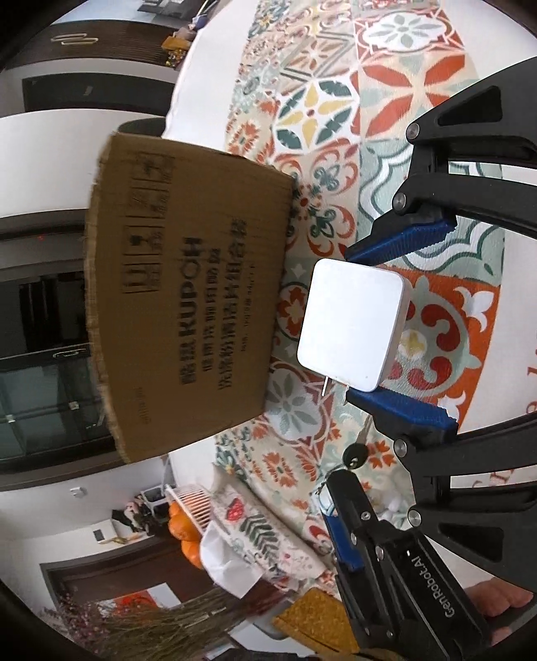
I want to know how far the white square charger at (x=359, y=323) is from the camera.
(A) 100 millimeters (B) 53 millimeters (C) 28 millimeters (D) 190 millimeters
A
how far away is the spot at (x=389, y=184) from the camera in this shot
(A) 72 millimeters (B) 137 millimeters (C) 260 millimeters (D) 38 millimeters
B
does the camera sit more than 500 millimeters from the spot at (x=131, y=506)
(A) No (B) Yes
B
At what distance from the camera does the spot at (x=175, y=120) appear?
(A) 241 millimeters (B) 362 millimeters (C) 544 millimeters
B
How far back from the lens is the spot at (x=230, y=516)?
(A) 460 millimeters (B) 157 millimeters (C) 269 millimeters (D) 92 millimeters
C
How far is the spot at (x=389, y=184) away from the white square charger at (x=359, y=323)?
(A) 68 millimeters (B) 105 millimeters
B
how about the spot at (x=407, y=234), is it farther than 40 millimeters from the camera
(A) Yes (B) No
A
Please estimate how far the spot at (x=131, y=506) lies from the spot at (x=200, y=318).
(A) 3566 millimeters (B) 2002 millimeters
B
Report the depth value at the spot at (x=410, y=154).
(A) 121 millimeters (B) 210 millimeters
A
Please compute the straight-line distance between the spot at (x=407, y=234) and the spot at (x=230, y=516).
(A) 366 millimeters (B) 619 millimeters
A
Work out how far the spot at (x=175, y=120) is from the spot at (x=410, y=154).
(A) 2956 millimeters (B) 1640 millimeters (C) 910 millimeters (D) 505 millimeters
D
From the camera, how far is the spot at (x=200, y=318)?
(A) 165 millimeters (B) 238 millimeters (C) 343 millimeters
A
